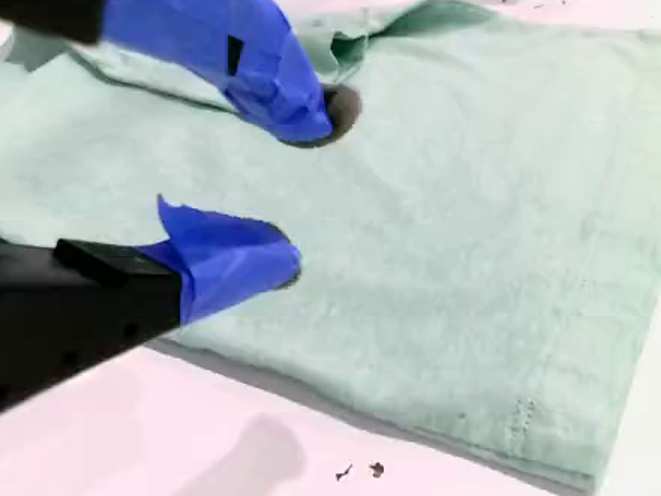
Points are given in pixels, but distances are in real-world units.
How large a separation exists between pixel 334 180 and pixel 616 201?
0.14 metres

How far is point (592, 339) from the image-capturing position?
23.1 centimetres

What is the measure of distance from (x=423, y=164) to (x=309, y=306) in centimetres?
10.7

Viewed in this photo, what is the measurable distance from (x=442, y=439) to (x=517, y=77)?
233mm

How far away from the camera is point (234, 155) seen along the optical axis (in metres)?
0.34

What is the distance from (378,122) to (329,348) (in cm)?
15.2

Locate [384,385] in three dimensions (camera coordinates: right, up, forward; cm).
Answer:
(2.1, -5.4, 22.9)

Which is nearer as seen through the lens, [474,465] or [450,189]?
[474,465]

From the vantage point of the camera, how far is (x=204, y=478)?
0.22m

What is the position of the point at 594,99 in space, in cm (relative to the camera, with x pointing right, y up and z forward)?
(15.0, 8.4, 33.5)

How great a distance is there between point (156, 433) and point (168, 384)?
0.074ft

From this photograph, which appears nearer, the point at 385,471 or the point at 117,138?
the point at 385,471

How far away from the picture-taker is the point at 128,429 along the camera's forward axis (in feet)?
0.79

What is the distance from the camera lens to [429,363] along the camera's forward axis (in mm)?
232

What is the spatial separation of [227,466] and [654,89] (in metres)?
0.31

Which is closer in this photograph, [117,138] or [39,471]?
[39,471]

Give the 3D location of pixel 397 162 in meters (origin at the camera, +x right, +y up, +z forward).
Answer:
(0.036, 0.045, 0.315)

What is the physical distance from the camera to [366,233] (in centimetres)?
28.3

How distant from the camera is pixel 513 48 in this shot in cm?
37.8

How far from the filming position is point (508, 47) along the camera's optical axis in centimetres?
38.0

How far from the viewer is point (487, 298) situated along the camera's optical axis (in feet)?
0.82
